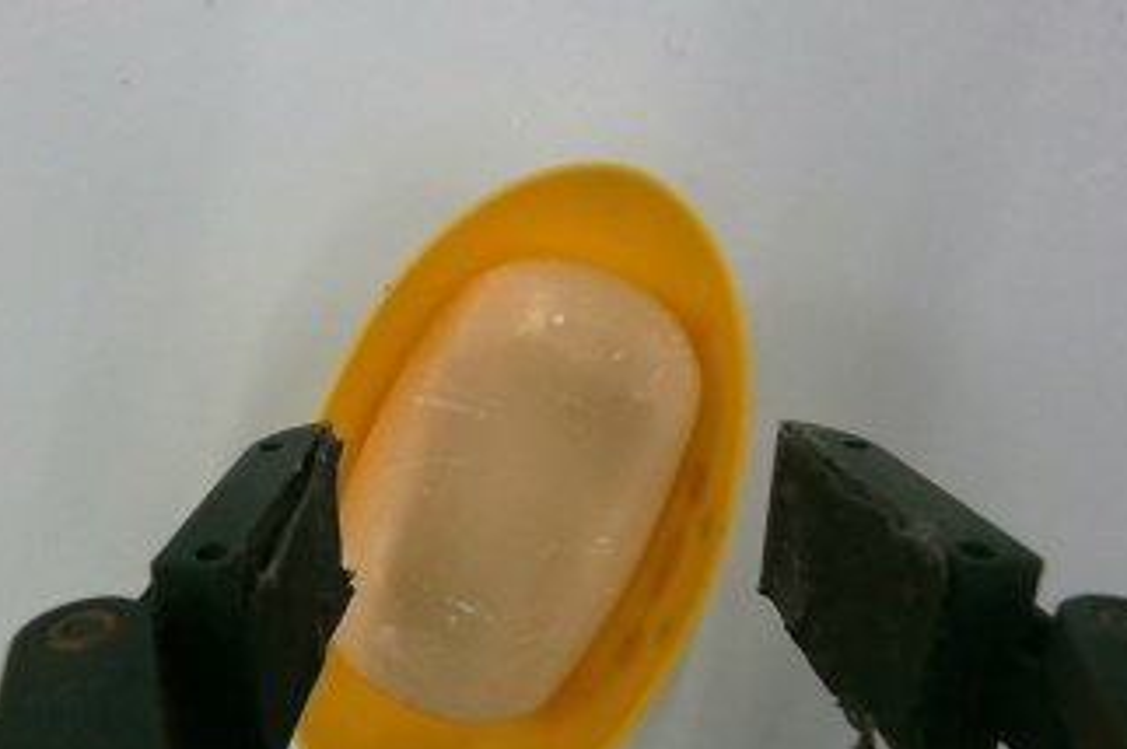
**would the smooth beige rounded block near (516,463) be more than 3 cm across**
Yes

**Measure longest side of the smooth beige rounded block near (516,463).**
About 0.090 m

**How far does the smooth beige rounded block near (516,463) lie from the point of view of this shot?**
About 0.144 m

